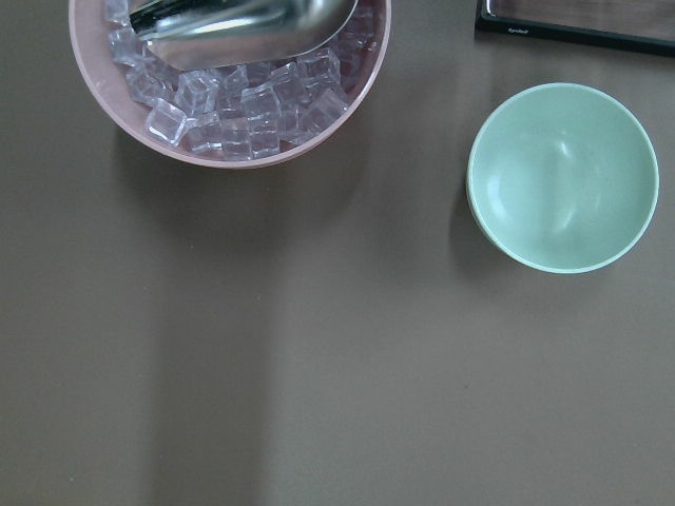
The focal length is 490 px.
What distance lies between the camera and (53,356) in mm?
380

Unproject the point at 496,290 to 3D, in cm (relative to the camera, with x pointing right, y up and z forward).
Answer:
(12.6, -3.1, 39.2)

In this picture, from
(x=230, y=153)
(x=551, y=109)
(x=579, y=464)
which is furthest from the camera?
(x=579, y=464)

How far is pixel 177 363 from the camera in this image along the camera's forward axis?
38.2cm

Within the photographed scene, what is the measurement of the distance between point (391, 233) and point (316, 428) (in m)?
0.165

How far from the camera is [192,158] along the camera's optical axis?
30.2 centimetres

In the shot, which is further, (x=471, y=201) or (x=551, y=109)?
(x=551, y=109)

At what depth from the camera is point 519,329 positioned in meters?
0.391

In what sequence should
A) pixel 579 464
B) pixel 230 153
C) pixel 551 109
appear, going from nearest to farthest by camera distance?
1. pixel 230 153
2. pixel 551 109
3. pixel 579 464

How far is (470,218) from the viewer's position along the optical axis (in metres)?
0.394

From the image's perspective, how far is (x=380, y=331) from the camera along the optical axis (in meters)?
0.388

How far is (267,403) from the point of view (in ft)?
1.255

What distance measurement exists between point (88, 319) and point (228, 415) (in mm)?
133

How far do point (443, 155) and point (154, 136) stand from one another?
22.0cm

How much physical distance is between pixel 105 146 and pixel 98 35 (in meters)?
0.094

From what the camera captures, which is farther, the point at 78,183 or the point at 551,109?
the point at 78,183

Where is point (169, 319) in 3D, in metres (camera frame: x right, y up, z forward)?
(-0.133, -0.054, 0.384)

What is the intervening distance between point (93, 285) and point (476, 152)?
0.308 metres

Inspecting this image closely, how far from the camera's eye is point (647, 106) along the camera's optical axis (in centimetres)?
40.3

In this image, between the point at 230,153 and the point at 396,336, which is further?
the point at 396,336

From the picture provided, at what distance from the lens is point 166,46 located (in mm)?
318

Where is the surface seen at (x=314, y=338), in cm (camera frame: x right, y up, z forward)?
(-1.9, -6.9, 38.6)

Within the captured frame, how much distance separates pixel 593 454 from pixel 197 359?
32.3 centimetres
